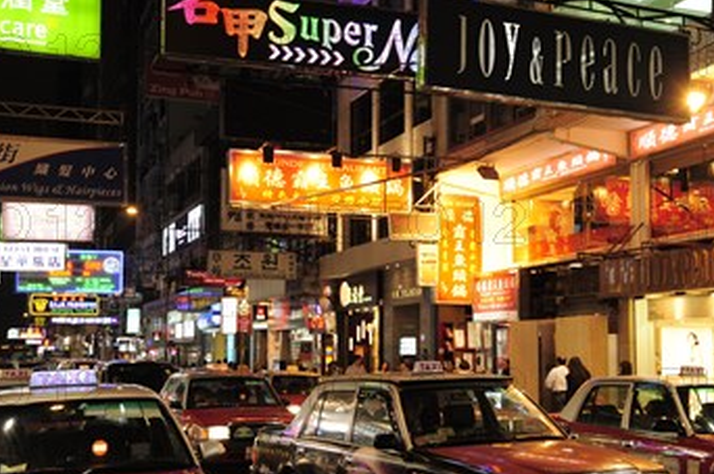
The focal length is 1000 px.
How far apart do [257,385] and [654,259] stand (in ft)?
25.9

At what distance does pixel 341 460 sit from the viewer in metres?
9.03

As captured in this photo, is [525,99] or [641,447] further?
[525,99]

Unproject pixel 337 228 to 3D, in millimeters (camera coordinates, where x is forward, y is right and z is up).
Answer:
(37849, -722, 307)

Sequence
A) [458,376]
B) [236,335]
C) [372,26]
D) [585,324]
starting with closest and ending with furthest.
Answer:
1. [458,376]
2. [372,26]
3. [585,324]
4. [236,335]

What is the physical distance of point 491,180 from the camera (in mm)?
24585

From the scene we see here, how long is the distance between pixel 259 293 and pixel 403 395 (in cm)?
3838

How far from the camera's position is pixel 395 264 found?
31568 mm

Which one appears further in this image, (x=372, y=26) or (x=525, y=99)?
(x=372, y=26)

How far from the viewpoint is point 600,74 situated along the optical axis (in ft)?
42.8

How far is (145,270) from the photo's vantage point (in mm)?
79198

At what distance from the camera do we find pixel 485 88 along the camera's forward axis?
12.4m

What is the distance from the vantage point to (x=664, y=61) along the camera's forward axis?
1351 centimetres

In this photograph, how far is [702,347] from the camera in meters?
18.3

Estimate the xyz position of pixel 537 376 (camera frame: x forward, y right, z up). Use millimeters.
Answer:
(22456, 4115, -3187)

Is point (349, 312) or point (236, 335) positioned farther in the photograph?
point (236, 335)

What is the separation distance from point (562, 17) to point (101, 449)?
8518mm

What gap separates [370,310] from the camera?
1354 inches

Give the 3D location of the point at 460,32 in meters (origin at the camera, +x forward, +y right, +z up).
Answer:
(12.34, 1.28, 2.51)

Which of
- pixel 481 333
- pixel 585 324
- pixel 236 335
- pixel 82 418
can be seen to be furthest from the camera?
pixel 236 335

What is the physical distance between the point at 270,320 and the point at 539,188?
24.0 m

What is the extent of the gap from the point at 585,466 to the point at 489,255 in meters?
18.6

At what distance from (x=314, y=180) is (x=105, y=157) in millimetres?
4919
